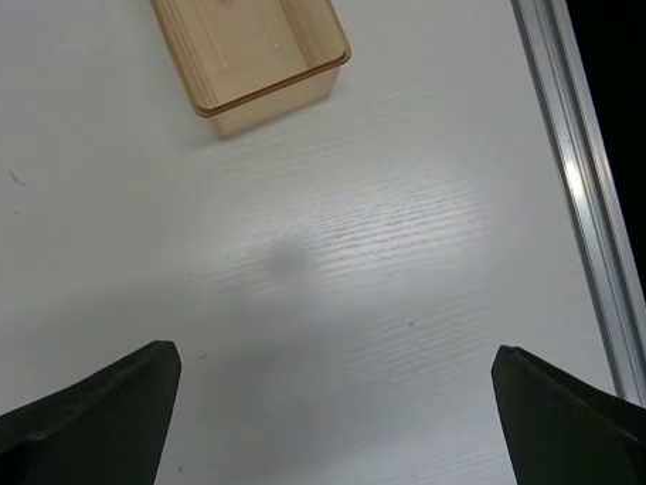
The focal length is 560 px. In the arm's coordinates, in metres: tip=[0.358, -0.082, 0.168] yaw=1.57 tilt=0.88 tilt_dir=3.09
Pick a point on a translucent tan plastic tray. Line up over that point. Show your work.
Translucent tan plastic tray: pixel (254, 36)
Where the gripper would land: (314, 321)
Offset right in the picture ≈ -0.035 m
Offset up in the picture ≈ 0.166 m
Picture right, in the arm's axes = (cos(yaw), sin(yaw)) = (cos(1.57), sin(1.57)) = (0.001, 1.000)
Picture up, in the arm's axes = (-sin(yaw), cos(yaw)) = (-1.000, 0.001)
Move = offset right · picture right + offset up · picture up = -0.035 · (0.001, 1.000) + 0.166 · (-1.000, 0.001) = (-0.166, -0.035) m
Goal = tip + move = (0.358, -0.082) + (-0.166, -0.035) = (0.192, -0.117) m
Length of the move = √((-0.166)² + (-0.035)²) = 0.170 m
Lined up to begin with (within 0.02 m)? 0.170 ≥ 0.02, so no
